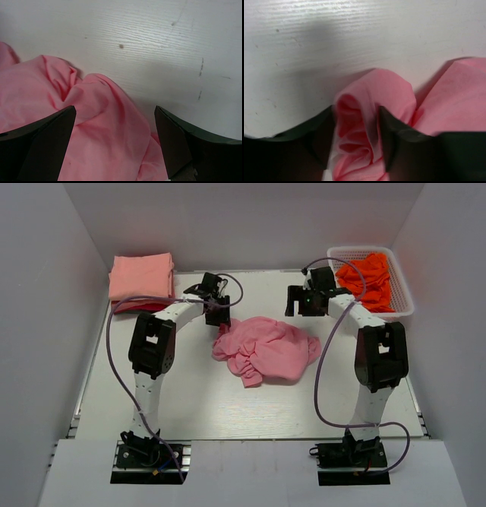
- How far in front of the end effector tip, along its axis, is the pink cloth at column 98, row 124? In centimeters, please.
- 3.1 cm.
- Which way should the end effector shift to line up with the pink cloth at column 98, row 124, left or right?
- Left.
